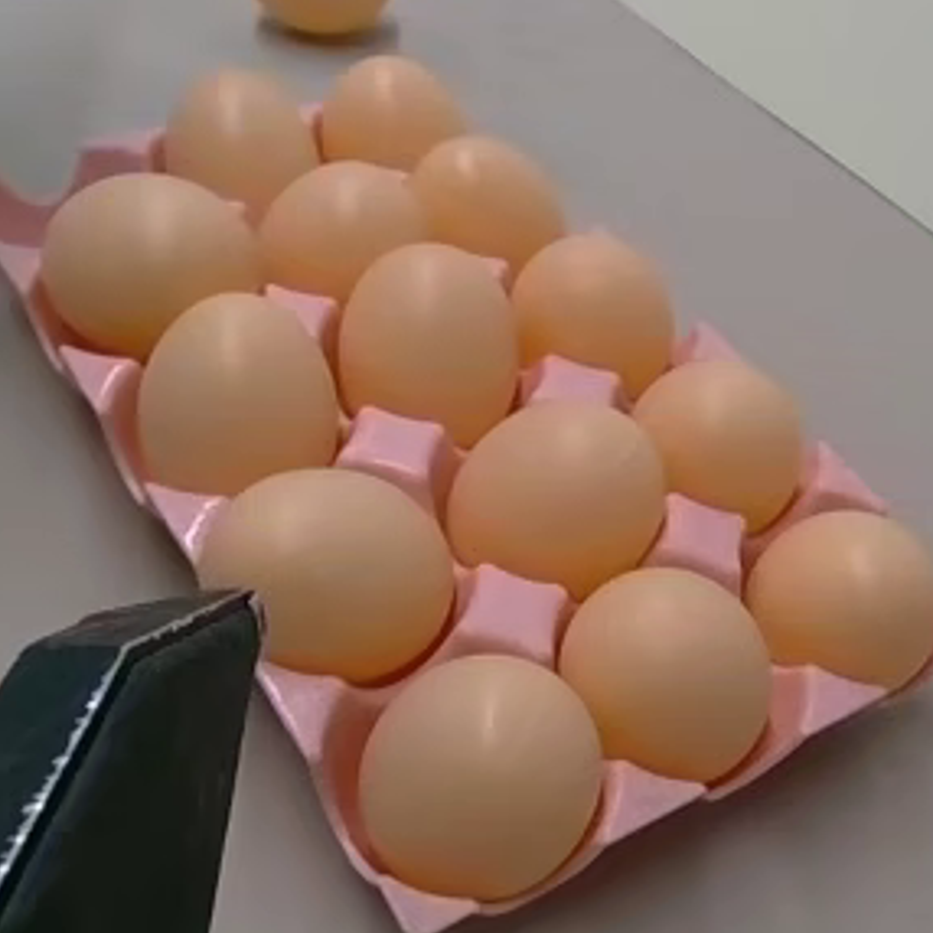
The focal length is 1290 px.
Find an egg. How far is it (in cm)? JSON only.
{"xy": [477, 768], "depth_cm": 20.5}
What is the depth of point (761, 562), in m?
0.260
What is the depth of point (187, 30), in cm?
44.7
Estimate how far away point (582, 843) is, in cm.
22.0
